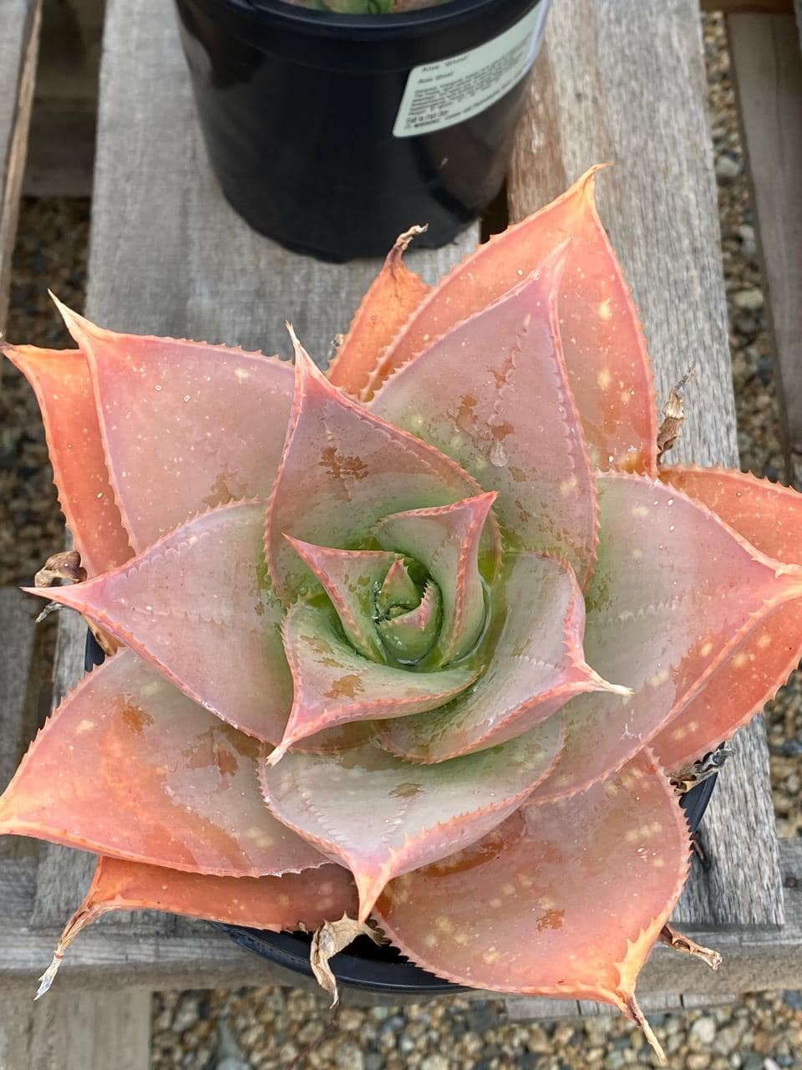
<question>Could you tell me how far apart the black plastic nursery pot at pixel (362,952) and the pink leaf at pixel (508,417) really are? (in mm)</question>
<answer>About 173 mm, straight-line.</answer>
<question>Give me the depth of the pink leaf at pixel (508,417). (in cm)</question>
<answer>40.1 cm, roughly.</answer>
